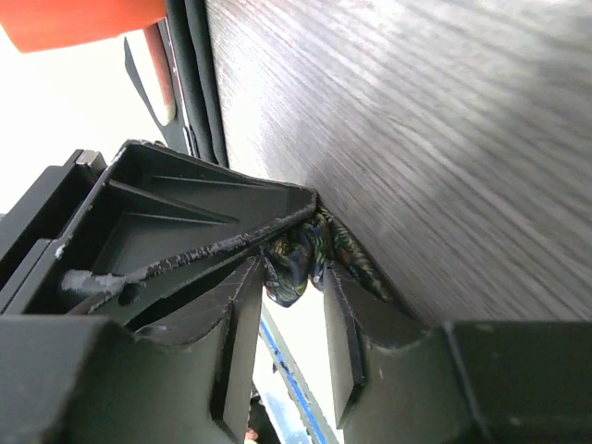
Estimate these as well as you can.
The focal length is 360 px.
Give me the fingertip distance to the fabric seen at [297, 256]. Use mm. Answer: 5
